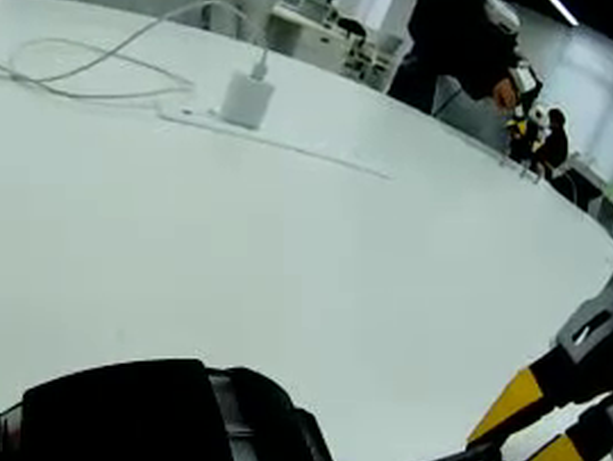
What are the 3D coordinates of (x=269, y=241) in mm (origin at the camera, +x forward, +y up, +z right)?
(328, -8, -26)

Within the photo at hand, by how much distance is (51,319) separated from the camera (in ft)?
0.604

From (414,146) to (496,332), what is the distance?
537 mm

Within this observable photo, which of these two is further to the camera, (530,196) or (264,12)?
(264,12)

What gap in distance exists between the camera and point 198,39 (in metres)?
0.900

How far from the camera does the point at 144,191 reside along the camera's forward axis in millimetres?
308

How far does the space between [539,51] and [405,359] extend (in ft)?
21.316

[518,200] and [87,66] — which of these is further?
[518,200]

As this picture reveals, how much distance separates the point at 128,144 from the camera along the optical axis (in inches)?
14.22

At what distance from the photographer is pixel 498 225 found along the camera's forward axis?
69.7cm

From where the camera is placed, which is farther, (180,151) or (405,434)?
(180,151)

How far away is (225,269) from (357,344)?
0.294 ft

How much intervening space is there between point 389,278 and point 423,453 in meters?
0.162

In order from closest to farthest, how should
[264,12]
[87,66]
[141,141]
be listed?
[141,141], [87,66], [264,12]

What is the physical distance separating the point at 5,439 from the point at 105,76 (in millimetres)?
489

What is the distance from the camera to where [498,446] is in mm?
223

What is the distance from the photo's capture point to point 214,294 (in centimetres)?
25.3

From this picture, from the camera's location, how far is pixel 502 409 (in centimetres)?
22.4

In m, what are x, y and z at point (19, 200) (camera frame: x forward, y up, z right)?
(0.239, 0.019, -0.162)

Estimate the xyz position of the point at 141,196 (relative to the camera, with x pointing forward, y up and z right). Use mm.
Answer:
(303, 23, -107)

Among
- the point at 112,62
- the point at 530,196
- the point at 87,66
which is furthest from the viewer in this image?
the point at 530,196

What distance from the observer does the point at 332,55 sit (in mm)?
3199

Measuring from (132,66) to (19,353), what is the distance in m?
0.477
